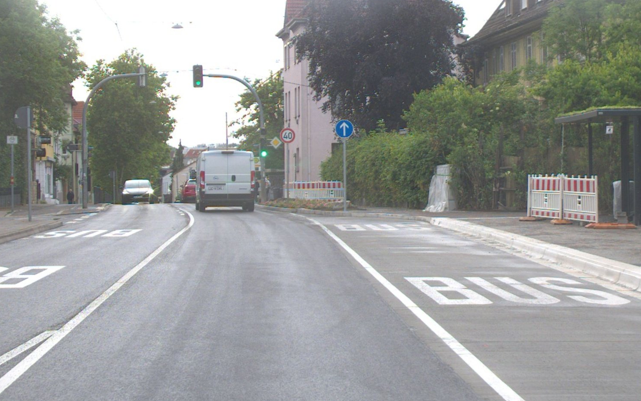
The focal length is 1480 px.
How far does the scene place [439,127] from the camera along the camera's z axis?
46671 millimetres

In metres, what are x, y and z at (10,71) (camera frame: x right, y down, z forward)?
(-13.57, -5.61, 64.65)

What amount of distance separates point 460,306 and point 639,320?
6.96 feet

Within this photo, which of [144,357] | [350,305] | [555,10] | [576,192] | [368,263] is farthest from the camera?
[555,10]

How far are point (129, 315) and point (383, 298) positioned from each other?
10.6 feet

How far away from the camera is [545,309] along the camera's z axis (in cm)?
1587

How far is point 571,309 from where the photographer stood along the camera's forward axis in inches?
623

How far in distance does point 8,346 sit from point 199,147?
4028cm

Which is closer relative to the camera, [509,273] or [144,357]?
[144,357]

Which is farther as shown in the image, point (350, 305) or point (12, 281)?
point (12, 281)

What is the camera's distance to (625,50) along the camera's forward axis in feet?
140

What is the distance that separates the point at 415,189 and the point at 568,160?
10447 millimetres

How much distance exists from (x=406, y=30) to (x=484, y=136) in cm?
2268

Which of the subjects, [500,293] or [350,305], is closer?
[350,305]

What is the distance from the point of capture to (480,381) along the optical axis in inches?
418

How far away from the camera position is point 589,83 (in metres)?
39.5

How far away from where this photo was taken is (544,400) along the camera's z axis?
9.68 metres

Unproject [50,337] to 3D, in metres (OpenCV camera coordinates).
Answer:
(-2.43, 1.23, 13.36)

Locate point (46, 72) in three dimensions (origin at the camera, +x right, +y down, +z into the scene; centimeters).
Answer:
(-1207, -562, 6516)

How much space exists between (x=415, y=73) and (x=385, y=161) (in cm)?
1025

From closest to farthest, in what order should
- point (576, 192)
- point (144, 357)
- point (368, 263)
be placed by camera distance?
point (144, 357)
point (368, 263)
point (576, 192)

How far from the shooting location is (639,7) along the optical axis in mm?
42418

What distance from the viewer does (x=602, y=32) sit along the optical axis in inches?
1922
